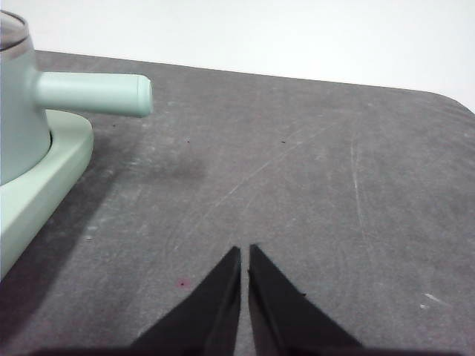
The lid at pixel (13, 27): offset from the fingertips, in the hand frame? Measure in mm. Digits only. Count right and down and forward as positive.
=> -170, -86, 165
